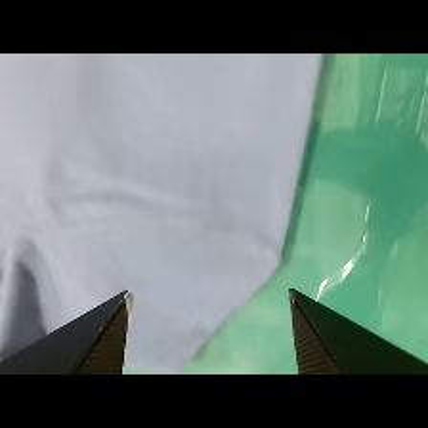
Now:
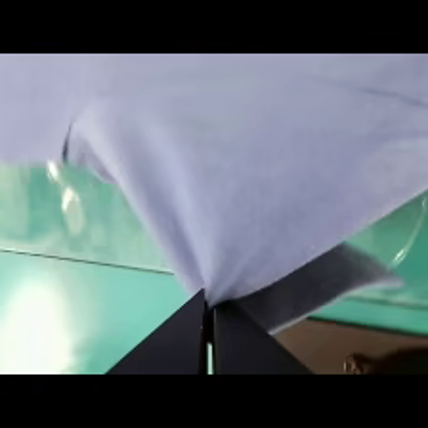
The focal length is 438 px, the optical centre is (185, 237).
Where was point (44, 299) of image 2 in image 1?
out of view
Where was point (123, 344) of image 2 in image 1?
out of view
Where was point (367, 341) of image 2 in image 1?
out of view
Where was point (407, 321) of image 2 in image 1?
out of view
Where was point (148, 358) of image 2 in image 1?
on the gripper
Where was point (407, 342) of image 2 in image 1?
out of view
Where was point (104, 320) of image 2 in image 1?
out of view
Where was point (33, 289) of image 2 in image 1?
out of view
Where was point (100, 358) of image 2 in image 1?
out of view
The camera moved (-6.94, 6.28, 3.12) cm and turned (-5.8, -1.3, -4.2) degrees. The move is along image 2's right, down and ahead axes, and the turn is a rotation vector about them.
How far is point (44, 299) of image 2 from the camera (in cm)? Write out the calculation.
In image 1: out of view, so can't triangulate
Depth ~ 41.4 cm
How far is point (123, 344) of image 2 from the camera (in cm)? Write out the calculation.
In image 1: out of view, so can't triangulate
Depth ~ 39.9 cm
